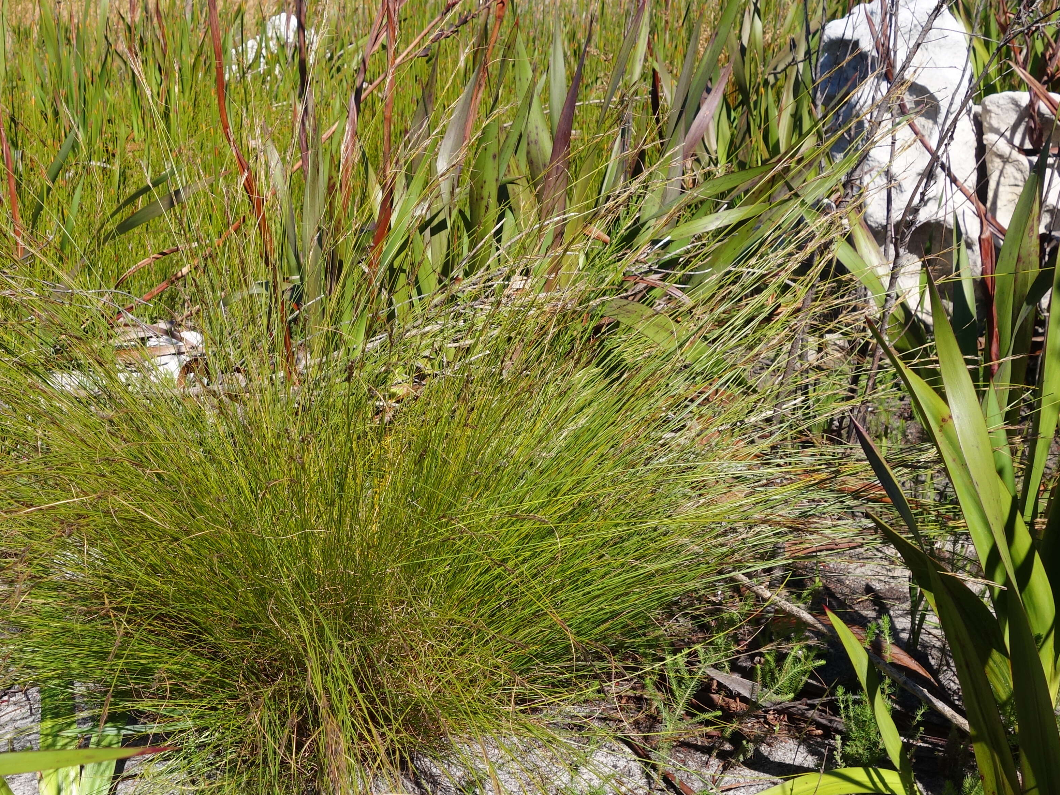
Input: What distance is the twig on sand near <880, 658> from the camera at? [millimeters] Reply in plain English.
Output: I'd say 949 mm.
